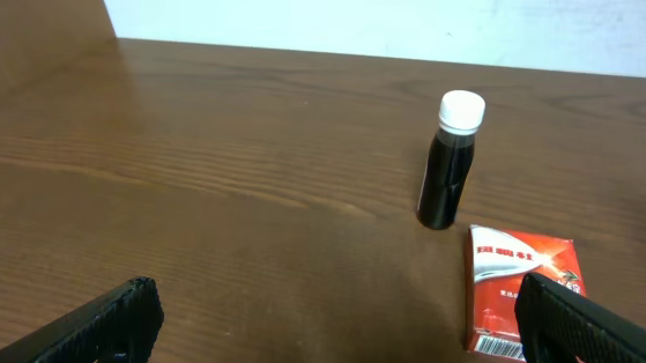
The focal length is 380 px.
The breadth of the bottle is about 3 cm.
